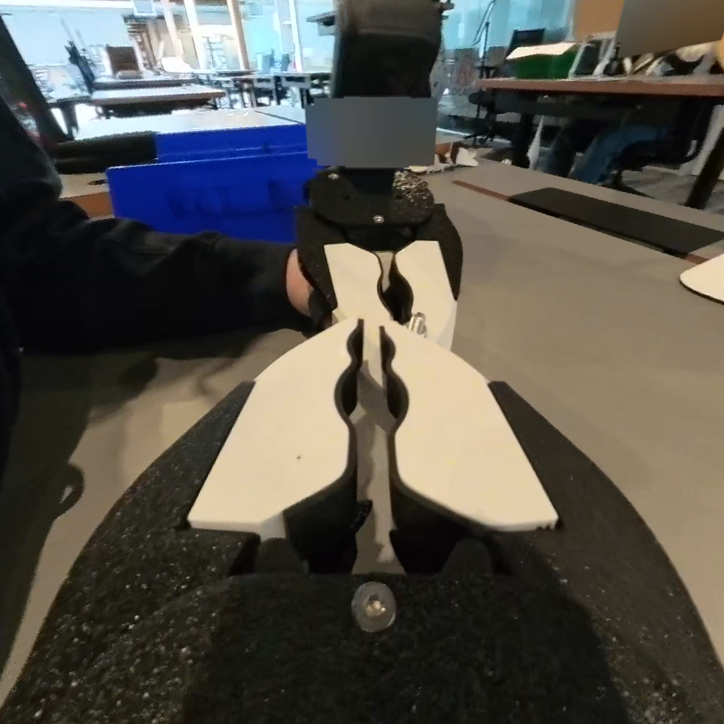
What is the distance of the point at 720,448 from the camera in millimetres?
196

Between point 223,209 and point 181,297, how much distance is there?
140mm

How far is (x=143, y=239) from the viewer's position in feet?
0.929

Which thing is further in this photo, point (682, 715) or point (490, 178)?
point (490, 178)

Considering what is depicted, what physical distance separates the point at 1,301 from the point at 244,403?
232mm

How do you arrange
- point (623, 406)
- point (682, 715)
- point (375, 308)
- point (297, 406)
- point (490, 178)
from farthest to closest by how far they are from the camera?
point (490, 178), point (623, 406), point (375, 308), point (297, 406), point (682, 715)

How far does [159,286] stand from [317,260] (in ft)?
0.485

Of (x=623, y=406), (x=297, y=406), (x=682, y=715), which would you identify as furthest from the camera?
(x=623, y=406)

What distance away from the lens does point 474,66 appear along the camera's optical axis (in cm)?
461.7

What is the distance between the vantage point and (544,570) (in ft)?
0.184

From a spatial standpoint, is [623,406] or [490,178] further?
[490,178]

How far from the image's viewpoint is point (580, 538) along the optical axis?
0.197 ft

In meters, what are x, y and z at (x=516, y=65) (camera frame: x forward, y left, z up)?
(1.873, -0.816, 1.566)

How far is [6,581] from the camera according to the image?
168 millimetres

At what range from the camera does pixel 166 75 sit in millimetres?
4285

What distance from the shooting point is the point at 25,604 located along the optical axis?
0.526 feet

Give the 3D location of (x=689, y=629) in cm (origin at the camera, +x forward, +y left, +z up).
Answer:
(4.9, -4.4, -3.6)

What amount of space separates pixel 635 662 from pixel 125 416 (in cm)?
26.7

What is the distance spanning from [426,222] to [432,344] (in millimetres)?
128

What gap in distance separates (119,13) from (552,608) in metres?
6.787

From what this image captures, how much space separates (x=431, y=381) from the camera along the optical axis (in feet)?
0.312

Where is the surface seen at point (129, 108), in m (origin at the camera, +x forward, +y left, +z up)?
(2.473, 1.545, 1.700)

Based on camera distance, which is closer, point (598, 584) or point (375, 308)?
point (598, 584)
